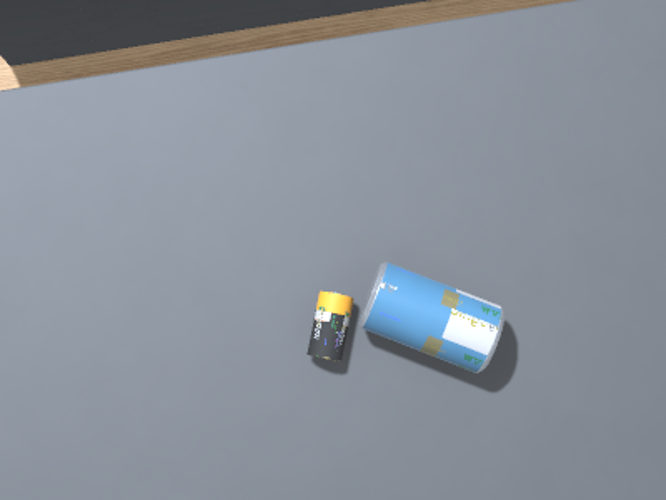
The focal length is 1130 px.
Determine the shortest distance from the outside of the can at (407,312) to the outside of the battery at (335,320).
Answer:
0.8 centimetres
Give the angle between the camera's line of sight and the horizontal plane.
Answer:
84 degrees
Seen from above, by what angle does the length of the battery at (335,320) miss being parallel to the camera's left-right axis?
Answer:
79 degrees
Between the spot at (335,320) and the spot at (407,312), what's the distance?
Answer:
7.1 centimetres
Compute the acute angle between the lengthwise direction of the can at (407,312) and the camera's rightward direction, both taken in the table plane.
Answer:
21 degrees
